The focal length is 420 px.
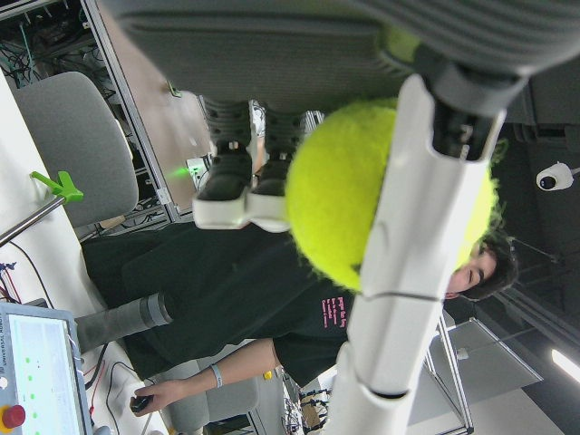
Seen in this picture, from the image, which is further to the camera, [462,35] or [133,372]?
[133,372]

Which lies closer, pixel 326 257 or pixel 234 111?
pixel 326 257

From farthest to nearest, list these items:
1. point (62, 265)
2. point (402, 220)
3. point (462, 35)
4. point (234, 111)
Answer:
1. point (62, 265)
2. point (234, 111)
3. point (402, 220)
4. point (462, 35)

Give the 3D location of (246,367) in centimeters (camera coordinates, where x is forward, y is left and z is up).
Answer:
(108.1, 11.5, -38.8)

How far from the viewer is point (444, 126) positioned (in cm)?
6.7

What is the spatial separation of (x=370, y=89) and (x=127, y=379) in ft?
3.399

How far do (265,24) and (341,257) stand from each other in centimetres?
5.3

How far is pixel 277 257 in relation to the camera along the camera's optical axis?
979 millimetres

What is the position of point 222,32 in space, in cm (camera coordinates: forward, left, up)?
(7.1, 1.2, 3.2)

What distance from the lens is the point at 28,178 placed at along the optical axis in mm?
832

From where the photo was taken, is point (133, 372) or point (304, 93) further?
point (133, 372)

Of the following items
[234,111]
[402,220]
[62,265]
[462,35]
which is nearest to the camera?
[462,35]

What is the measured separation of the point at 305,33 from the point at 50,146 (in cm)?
107.5

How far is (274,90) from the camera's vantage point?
0.091m

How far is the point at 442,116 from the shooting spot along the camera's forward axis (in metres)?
0.066

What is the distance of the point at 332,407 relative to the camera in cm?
9.9

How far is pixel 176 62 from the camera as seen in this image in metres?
0.082

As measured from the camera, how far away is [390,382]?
8.9 cm

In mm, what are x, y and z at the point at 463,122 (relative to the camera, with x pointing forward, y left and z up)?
(66, -27, 15)

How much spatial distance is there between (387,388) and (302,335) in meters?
1.045

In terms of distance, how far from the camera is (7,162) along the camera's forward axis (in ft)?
2.582

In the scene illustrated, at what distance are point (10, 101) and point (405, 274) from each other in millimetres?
969
